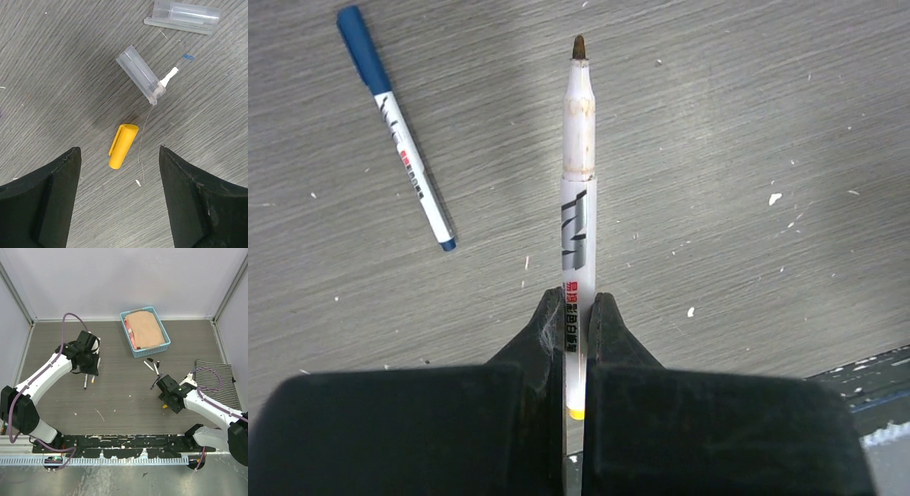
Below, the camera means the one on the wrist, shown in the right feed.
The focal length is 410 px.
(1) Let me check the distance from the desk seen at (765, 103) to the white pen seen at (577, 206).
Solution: Around 21.3 cm, point to point.
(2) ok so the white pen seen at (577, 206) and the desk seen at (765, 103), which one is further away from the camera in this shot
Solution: My answer is the desk.
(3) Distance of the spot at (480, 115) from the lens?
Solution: Roughly 24.0 cm from the viewpoint.
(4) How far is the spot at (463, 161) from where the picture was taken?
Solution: It's 25.0 cm away.
